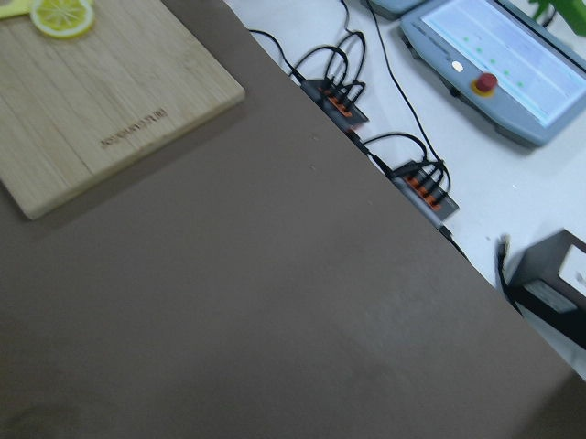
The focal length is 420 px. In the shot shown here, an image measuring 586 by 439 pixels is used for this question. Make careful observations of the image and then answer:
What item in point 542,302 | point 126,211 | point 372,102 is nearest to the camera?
point 126,211

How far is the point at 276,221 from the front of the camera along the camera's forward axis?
16.16 inches

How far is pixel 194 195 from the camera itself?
40.8 centimetres

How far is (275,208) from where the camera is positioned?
1.363 ft

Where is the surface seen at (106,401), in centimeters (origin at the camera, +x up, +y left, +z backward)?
(-14.2, 14.5, -32.7)

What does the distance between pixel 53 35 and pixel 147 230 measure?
0.23 metres

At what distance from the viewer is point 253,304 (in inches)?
14.77

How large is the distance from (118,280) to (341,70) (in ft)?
1.44

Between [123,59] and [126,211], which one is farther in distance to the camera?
[123,59]

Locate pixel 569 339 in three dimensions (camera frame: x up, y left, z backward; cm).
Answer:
(-14.9, -33.7, -51.6)

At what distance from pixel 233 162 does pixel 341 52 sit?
0.27 meters

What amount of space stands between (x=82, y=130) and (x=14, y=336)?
19.0 cm

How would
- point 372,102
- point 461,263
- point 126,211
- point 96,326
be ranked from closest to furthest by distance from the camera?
point 96,326
point 126,211
point 461,263
point 372,102

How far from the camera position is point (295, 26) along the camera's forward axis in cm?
65.5

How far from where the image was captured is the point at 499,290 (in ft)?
1.74

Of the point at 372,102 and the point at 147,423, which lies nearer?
the point at 147,423

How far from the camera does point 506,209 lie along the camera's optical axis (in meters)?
0.58

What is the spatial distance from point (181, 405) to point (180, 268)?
0.371 ft

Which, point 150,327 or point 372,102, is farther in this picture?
point 372,102

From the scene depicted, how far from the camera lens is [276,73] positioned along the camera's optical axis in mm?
481

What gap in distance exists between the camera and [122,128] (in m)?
0.41

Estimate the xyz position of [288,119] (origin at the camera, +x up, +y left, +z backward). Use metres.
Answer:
(0.108, 0.006, -0.461)

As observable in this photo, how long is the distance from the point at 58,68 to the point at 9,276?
0.21 m
